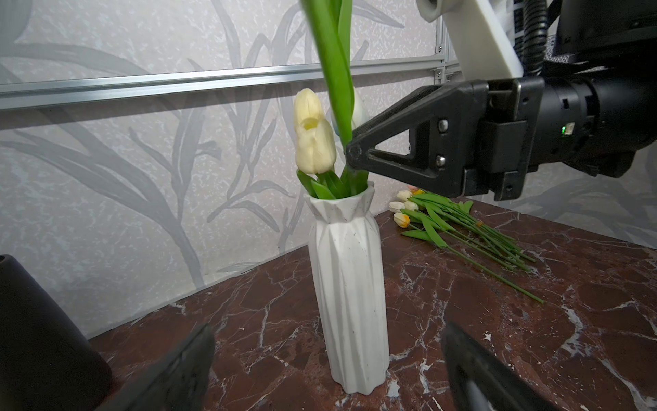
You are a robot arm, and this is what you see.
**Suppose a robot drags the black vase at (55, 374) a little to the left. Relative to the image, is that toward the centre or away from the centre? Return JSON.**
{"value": "away from the centre"}

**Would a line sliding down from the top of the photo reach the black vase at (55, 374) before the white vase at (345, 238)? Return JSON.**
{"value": "no"}

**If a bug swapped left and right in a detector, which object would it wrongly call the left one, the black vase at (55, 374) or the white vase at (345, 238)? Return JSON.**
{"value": "the white vase"}

